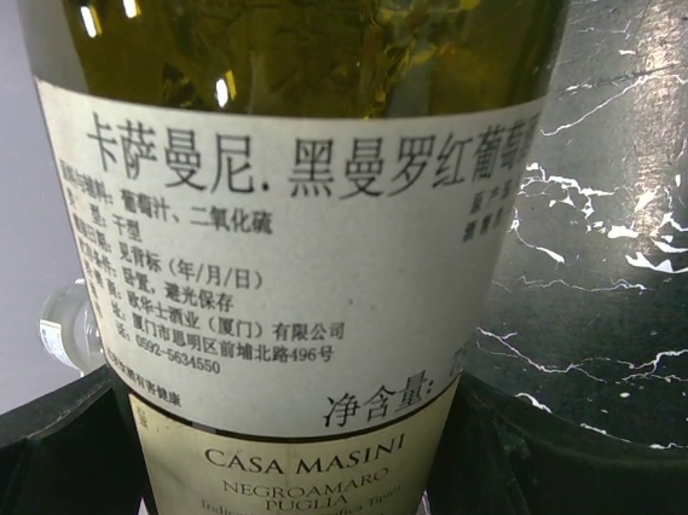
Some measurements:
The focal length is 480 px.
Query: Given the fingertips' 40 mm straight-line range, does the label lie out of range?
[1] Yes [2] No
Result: 1
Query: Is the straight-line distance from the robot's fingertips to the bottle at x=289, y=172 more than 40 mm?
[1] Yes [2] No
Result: 1
